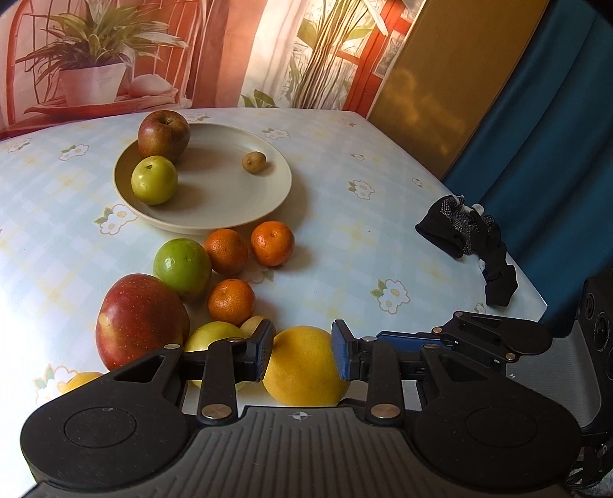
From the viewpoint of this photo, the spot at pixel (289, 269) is 10 inches away.
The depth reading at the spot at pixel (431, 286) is 12 inches.
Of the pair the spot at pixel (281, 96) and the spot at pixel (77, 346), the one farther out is the spot at pixel (281, 96).
